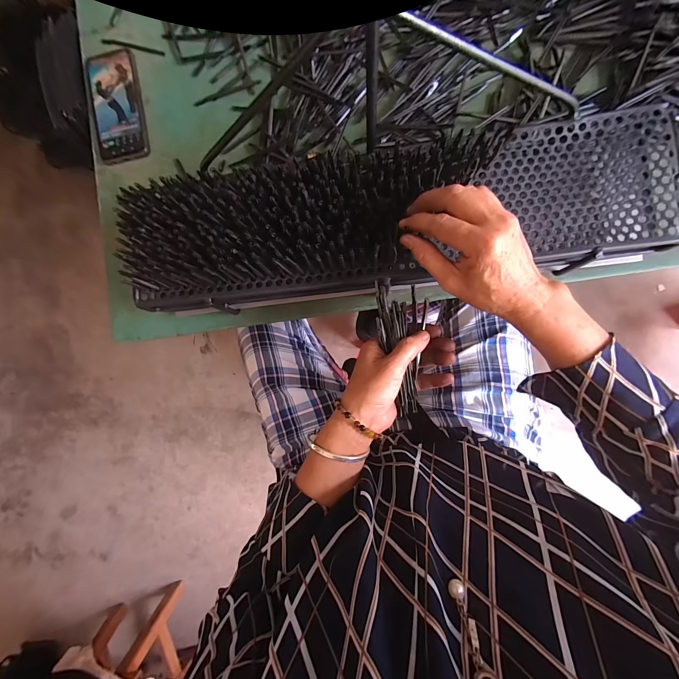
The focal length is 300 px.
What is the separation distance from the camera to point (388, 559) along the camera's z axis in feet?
0.73

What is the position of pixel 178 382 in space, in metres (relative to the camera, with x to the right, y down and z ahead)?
(-0.581, 0.154, 1.095)

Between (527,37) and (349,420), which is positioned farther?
(527,37)

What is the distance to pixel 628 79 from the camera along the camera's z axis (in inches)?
15.17

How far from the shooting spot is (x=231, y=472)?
3.629 ft

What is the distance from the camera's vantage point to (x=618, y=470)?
0.27 m

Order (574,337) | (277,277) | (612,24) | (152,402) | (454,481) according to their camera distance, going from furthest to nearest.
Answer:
(152,402) → (612,24) → (277,277) → (454,481) → (574,337)

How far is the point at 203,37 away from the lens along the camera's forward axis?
0.46 metres

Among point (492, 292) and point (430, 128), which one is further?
point (430, 128)

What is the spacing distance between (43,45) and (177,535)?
4.495ft

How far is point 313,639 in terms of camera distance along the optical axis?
0.18 m

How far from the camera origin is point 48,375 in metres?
1.20

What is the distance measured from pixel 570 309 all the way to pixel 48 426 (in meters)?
1.59

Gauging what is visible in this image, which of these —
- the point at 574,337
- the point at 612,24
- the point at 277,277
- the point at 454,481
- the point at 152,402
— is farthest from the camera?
the point at 152,402

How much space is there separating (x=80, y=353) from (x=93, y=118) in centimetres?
106.7

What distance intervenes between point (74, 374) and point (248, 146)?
1.26 meters

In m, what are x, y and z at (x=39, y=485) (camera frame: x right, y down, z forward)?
(-1.188, 0.579, 1.198)

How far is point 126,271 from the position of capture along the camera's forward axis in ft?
1.09

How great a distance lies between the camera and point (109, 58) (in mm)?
461

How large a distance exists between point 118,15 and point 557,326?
755 mm

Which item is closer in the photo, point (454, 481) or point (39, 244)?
point (454, 481)

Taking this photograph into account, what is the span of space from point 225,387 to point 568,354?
3.446 ft

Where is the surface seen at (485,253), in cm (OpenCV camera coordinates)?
(10.9, -6.4, 22.6)
